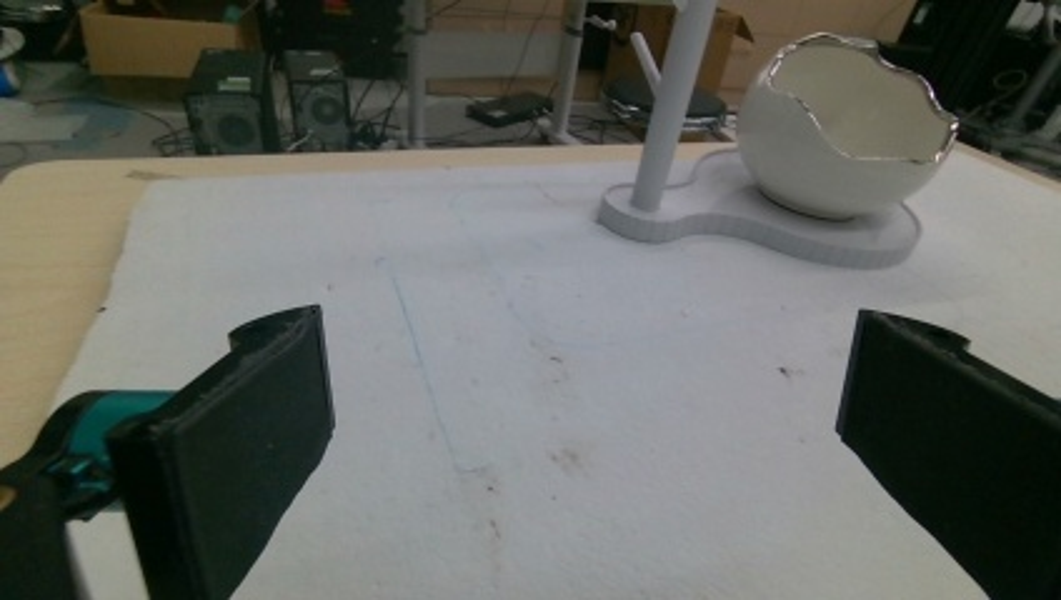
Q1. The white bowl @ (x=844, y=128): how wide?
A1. Around 122 millimeters

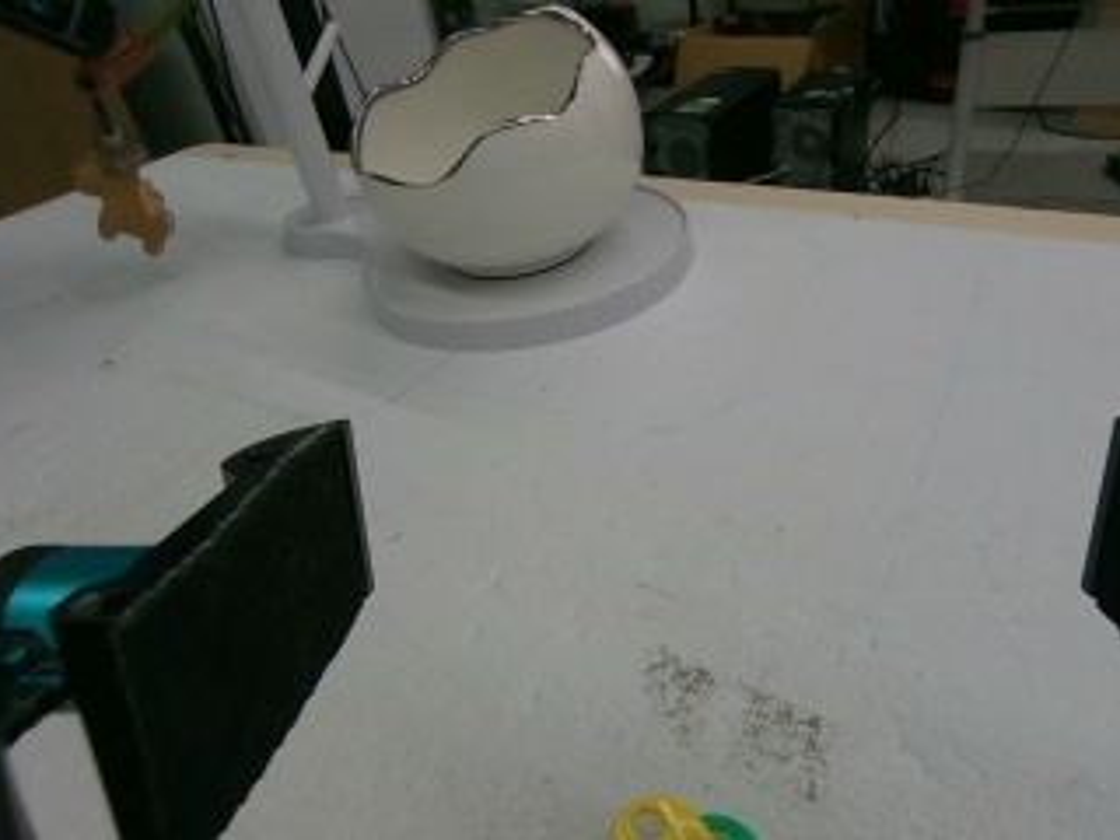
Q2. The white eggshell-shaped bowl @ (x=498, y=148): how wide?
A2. Around 122 millimeters

